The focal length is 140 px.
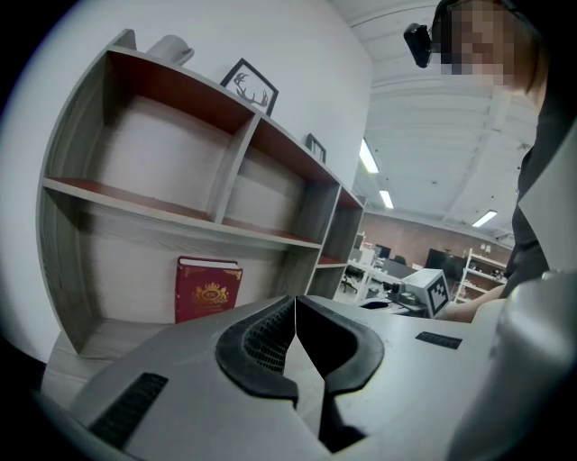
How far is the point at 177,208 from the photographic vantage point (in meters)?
0.20

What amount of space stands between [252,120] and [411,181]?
3848 mm

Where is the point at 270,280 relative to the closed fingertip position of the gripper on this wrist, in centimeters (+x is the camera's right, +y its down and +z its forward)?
(-8.6, 13.6, 38.2)

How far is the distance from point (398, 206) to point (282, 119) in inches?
216.23

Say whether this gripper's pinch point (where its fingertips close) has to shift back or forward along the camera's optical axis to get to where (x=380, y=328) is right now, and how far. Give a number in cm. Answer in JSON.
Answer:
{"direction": "back", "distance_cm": 6.0}

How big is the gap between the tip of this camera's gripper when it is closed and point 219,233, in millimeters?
292

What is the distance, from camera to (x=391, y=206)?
3.82 m

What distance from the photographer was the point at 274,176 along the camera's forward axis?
0.40 metres

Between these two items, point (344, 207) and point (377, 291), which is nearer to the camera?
point (344, 207)

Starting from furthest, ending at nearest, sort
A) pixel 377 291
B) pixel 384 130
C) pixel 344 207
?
pixel 377 291
pixel 384 130
pixel 344 207

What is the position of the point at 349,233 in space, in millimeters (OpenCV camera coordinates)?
(270, 15, 612)

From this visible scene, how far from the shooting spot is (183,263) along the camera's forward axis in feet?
0.83

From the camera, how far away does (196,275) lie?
0.889 ft

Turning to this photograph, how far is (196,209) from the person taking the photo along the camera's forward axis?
28.0 centimetres

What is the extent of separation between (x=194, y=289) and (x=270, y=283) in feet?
0.90

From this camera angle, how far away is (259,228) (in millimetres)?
339

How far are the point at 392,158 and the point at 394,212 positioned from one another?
2.70 m

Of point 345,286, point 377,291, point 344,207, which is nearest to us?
point 344,207

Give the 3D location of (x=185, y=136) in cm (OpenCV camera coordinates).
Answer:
(-23.3, -20.7, 21.8)

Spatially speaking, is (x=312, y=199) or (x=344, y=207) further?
(x=344, y=207)

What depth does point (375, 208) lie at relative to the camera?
4717 millimetres

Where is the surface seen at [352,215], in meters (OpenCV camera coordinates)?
(0.290, -0.070, 0.611)

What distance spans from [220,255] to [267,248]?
15.1 centimetres

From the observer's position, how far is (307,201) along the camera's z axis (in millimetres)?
491

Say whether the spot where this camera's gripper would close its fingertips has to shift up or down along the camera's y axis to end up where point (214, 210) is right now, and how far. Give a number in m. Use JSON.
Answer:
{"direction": "up", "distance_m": 0.089}

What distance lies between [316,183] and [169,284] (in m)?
0.54

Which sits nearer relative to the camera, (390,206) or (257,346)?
(257,346)
